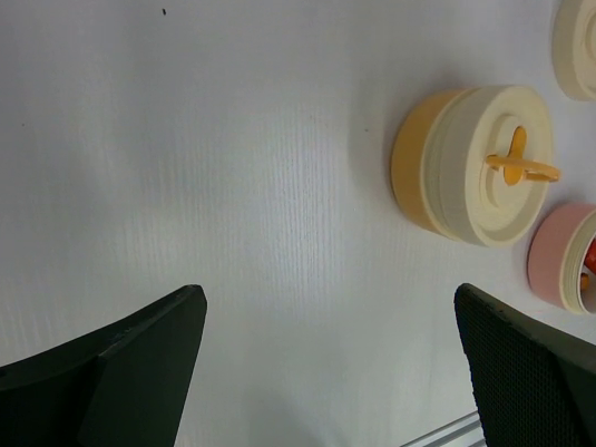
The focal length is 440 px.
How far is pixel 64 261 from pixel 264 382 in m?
0.16

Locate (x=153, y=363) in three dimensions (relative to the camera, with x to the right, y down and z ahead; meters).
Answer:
(-0.036, 0.035, 0.110)

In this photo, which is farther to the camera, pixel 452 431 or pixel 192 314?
pixel 452 431

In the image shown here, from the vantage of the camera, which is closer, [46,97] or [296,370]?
[46,97]

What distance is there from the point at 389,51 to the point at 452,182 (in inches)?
4.25

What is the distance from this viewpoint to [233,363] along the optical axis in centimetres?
30.8

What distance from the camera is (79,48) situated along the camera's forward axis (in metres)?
0.23

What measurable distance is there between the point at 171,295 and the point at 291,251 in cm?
17.9

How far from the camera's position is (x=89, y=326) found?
259 mm

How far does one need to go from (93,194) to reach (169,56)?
0.09 m

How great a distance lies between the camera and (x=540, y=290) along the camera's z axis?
1.424 feet

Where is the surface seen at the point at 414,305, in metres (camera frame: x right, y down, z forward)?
(0.104, 0.073, 0.379)

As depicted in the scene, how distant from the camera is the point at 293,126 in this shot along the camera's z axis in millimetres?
292

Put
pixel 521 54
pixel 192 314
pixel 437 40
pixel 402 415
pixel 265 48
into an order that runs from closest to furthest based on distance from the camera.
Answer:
pixel 192 314, pixel 265 48, pixel 437 40, pixel 521 54, pixel 402 415

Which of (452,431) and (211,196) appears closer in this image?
(211,196)

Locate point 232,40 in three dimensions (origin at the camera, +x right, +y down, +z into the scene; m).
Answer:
(-0.039, -0.108, 0.264)

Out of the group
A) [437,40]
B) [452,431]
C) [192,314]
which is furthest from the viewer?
[452,431]

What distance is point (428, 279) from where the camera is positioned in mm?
379

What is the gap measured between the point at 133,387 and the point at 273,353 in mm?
230

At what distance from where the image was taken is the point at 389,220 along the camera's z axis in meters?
0.34

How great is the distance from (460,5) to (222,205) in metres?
0.24

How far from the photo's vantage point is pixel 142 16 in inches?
9.45

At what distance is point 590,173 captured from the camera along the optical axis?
1.517ft
